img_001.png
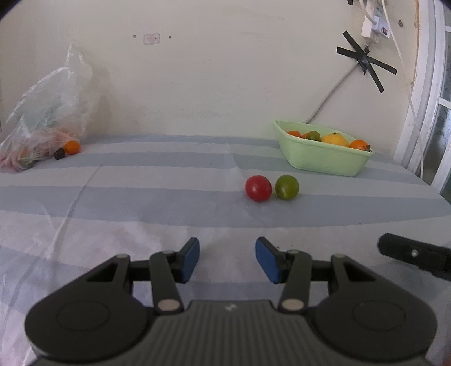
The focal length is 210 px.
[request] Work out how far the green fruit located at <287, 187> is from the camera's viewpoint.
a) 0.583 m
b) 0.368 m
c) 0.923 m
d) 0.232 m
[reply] d) 0.232 m
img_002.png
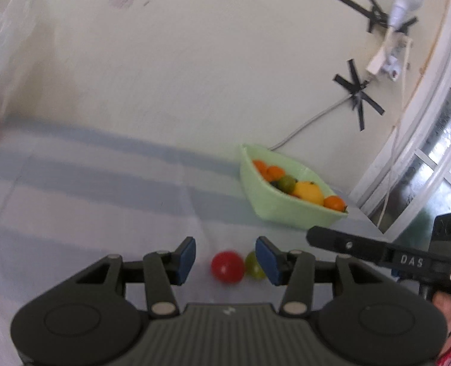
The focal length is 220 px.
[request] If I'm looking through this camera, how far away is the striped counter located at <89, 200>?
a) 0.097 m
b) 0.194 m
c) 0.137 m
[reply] b) 0.194 m
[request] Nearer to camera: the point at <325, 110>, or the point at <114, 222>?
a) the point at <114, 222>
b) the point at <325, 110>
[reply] a) the point at <114, 222>
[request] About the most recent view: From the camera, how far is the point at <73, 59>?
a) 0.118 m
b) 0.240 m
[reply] b) 0.240 m
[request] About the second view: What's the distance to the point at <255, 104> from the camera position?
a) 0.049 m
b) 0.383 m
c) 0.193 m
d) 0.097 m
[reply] b) 0.383 m
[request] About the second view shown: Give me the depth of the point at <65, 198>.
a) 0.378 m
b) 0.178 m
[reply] b) 0.178 m
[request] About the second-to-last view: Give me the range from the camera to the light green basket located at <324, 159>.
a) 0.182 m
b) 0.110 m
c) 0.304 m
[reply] c) 0.304 m
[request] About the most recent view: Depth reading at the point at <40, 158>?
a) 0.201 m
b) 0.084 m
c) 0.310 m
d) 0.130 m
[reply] a) 0.201 m
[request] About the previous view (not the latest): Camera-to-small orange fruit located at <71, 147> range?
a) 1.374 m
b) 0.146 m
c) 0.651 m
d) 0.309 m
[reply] d) 0.309 m
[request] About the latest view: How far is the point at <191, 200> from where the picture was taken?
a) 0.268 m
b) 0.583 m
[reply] a) 0.268 m
